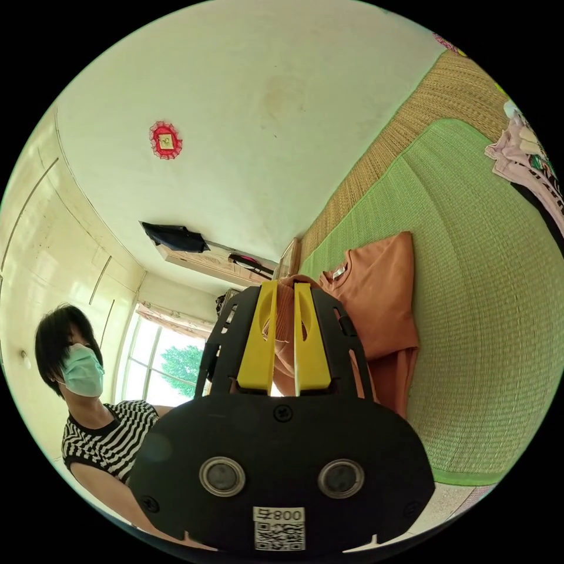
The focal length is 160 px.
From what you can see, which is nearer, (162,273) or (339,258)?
(339,258)

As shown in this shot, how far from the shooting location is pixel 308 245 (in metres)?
1.022

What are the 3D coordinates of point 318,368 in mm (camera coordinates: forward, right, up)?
(64, 14, -36)

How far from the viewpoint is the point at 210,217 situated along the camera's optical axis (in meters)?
1.169

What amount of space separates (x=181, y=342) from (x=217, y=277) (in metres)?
1.911

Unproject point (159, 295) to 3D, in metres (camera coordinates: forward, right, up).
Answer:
(2.918, -2.687, -0.223)

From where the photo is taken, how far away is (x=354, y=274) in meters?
0.434

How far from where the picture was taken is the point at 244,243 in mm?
1443

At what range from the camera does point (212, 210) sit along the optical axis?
3.578 feet

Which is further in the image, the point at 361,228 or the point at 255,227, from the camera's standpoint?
the point at 255,227

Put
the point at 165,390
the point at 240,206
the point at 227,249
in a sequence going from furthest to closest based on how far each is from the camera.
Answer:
1. the point at 165,390
2. the point at 227,249
3. the point at 240,206

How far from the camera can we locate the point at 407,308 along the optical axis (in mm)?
236

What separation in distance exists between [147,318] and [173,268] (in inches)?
52.87

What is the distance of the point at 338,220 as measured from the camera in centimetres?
68.1

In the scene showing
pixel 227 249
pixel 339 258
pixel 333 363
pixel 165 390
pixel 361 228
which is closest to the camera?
pixel 333 363

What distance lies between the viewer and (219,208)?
1.070 m

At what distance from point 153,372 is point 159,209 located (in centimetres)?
352.3

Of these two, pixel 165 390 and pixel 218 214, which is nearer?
pixel 218 214

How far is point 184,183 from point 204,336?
9.324ft

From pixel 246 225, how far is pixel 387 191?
1038mm

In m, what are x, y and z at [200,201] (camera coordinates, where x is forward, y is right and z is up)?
(1.017, -0.620, 0.613)

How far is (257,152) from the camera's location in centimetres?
65.0

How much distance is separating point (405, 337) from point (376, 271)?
0.169m
